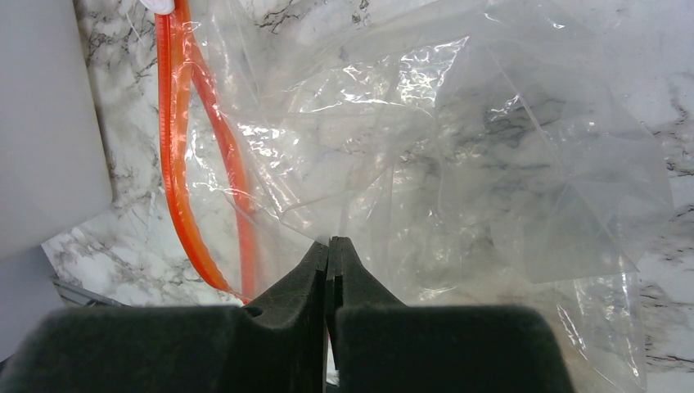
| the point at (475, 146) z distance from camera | 159 mm. |
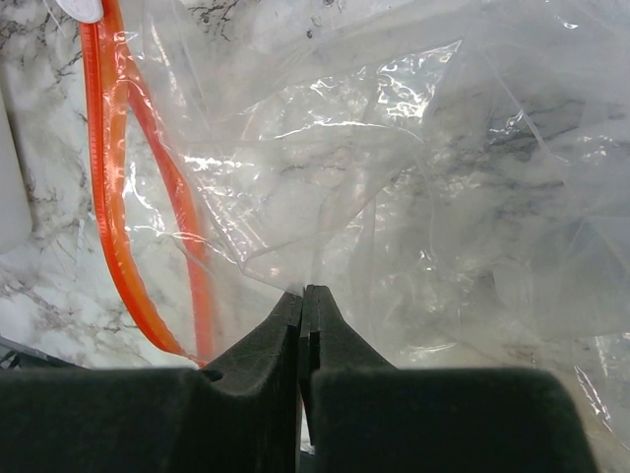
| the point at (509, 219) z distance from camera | 154 mm. |
